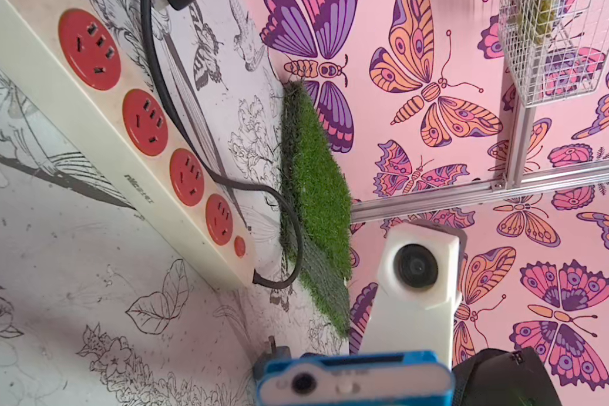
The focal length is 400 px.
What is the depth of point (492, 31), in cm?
61.7
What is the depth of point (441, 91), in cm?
70.6
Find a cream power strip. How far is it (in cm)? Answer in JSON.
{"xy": [24, 13], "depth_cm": 16.7}
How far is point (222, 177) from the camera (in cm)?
37.2
